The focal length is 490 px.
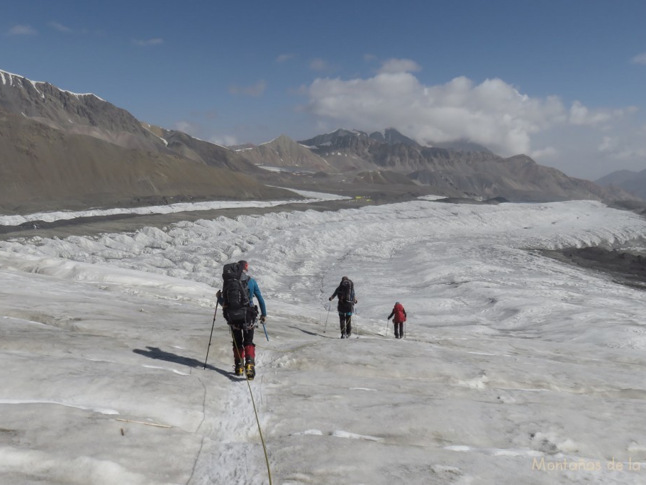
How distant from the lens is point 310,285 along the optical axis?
120 feet

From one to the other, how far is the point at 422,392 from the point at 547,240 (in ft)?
223

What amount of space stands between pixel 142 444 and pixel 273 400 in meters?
2.18

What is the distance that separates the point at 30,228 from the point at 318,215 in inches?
1536

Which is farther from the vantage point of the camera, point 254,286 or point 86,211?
point 86,211

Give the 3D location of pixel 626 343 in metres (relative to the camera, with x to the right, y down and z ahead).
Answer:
(11.01, 3.66, 17.87)

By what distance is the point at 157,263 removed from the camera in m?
39.5

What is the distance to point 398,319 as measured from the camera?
15.8m

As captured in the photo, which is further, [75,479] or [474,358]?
[474,358]

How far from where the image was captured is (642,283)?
3872 centimetres

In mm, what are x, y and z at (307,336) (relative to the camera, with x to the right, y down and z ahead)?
(-412, 2492, 13032)

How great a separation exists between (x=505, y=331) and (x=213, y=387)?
17572mm

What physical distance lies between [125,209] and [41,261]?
52.1m

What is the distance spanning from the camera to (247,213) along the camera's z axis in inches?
2745

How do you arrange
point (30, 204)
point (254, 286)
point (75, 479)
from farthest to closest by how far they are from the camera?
point (30, 204)
point (254, 286)
point (75, 479)

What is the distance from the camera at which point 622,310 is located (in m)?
24.4

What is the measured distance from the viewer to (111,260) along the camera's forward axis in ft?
132

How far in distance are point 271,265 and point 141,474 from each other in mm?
36816

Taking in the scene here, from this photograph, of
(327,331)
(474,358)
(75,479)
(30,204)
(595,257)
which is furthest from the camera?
(30,204)

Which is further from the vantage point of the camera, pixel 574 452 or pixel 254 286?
pixel 254 286

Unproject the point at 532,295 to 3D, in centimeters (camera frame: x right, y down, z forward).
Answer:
(1199, 305, 2824)

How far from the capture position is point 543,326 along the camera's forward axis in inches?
873

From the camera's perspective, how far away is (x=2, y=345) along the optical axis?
853cm
